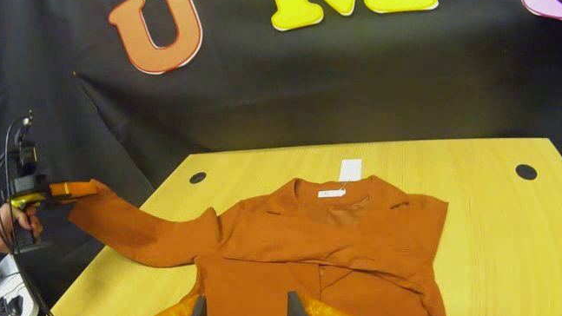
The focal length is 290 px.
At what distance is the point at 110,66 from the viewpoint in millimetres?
715

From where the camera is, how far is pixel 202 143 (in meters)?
0.871

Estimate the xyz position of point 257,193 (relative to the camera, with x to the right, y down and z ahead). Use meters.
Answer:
(-0.055, 0.095, 0.655)

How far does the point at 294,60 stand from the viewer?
23.75 inches

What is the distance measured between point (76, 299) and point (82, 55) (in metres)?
0.841

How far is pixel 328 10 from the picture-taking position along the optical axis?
0.509m

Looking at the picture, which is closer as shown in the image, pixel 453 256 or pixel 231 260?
pixel 453 256

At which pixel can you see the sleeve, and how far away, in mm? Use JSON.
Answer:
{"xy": [138, 227], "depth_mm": 511}

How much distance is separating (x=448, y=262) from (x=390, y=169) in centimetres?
29.0

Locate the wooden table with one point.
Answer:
(538, 253)

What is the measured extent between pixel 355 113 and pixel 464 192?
1.079 feet

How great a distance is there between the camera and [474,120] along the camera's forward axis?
1.815 ft

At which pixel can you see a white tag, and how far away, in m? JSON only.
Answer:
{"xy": [349, 169], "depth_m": 0.637}

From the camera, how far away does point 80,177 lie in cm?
84.2

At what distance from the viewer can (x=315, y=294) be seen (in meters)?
0.370

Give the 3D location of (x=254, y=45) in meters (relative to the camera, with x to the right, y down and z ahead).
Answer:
(-0.055, -0.299, 0.602)

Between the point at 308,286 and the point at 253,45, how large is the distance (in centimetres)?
57.5

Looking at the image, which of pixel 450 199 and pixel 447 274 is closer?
pixel 447 274

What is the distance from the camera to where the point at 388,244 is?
1.308ft

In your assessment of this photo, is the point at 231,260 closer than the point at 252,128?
Yes

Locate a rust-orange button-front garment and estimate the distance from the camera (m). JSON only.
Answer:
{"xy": [329, 245], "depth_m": 0.438}
